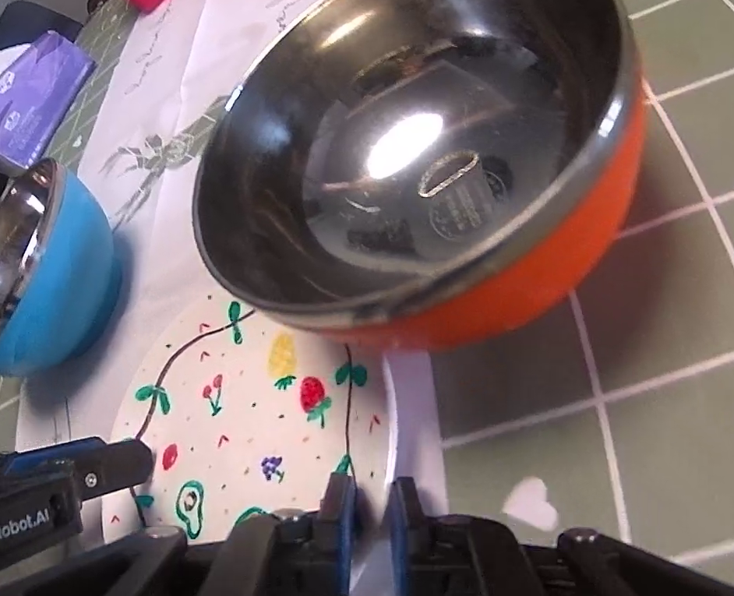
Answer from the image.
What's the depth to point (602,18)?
Maybe 11.9 centimetres.

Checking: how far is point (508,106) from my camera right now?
Roughly 16.0 centimetres.

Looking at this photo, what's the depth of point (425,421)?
I'd estimate 17.5 centimetres.

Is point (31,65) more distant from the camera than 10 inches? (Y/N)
Y

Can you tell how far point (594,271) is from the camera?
Estimated at 16.6 centimetres.

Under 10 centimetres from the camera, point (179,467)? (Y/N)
N

